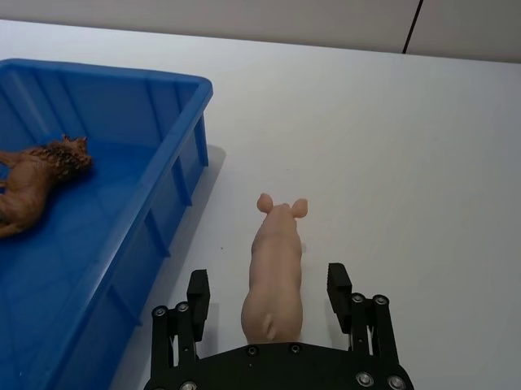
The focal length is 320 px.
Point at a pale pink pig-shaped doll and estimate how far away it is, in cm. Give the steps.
Location: (278, 244)
Edge pixels: (249, 268), (301, 270)
Apparent size = √((301 - 249)² + (270 - 268)²) = 52 px
True size ≈ 2.7 cm
Depth = focal length · true size / apparent size = 320 · 2.7 / 52 = 16.6 cm
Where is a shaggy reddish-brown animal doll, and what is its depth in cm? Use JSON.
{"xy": [37, 175], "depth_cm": 23.1}
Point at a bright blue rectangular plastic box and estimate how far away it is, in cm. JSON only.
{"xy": [168, 202], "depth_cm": 20.9}
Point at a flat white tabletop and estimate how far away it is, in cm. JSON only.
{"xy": [391, 147], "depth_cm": 30.8}
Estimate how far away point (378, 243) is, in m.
0.233
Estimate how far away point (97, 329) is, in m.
0.144
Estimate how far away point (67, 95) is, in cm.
26.6
